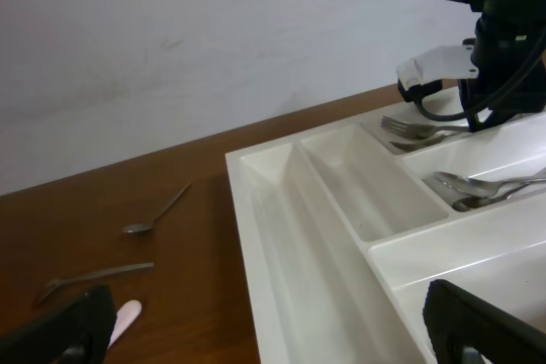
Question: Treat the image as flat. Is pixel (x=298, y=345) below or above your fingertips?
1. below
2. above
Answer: 1

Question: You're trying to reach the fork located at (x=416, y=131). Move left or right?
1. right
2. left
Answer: 1

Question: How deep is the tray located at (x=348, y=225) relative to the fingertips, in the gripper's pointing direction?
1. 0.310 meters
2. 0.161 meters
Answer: 2

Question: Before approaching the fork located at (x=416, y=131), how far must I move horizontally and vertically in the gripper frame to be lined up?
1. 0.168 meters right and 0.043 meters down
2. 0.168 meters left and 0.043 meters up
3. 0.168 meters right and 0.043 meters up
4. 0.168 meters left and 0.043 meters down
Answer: 1

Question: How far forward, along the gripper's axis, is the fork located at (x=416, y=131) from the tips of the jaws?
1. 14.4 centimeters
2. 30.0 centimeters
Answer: 2

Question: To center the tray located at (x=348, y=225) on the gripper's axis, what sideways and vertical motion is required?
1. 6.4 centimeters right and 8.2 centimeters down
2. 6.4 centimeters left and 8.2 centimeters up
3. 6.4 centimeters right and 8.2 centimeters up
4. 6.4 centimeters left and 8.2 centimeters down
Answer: 1

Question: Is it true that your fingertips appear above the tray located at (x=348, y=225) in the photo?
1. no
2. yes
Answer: 1

